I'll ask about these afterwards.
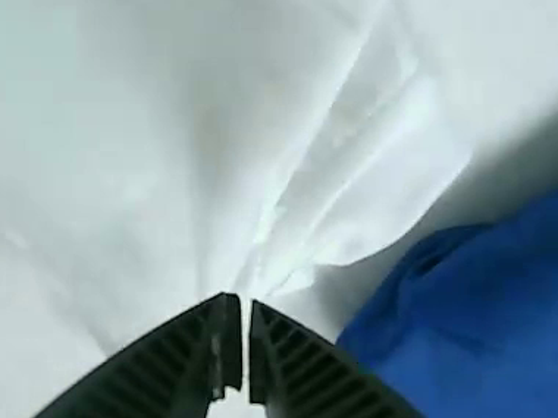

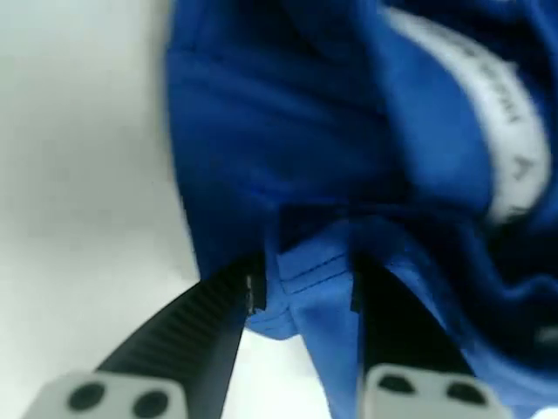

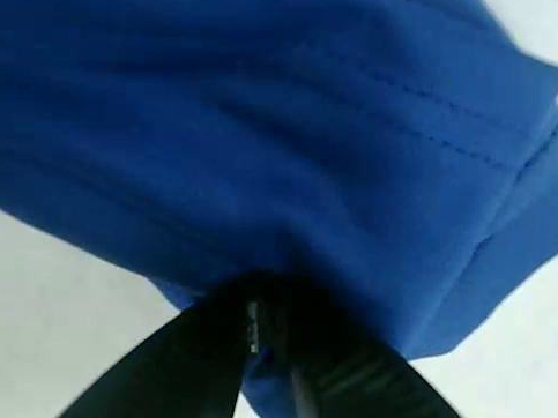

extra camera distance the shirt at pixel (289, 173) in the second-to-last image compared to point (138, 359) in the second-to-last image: 40 millimeters
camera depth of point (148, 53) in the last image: 105 millimeters
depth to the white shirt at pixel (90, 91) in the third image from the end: 165 millimeters
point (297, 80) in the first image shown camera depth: 169 millimeters
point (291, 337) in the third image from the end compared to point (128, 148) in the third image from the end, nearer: point (291, 337) in the third image from the end
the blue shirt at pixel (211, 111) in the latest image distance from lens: 112 millimeters
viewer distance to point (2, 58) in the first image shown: 160 millimeters
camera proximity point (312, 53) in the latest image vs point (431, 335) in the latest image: point (312, 53) in the latest image
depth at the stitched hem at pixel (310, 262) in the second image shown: 126 millimeters
